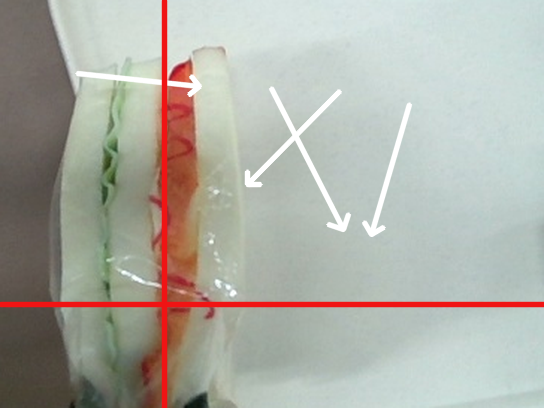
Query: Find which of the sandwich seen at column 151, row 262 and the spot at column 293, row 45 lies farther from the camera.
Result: The spot at column 293, row 45
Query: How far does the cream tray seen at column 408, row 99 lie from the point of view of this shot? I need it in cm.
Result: 24.5 centimetres
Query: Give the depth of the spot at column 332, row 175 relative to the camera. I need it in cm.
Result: 25.4 centimetres
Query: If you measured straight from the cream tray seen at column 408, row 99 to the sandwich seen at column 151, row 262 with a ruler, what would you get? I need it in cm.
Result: 14.3 centimetres
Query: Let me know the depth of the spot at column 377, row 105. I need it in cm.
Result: 24.6 centimetres
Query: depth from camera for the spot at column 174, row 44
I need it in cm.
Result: 23.7 centimetres
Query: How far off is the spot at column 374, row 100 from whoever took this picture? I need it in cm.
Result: 24.5 centimetres
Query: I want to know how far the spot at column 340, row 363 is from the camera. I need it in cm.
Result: 27.9 centimetres
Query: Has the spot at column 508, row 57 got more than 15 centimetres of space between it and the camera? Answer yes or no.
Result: Yes
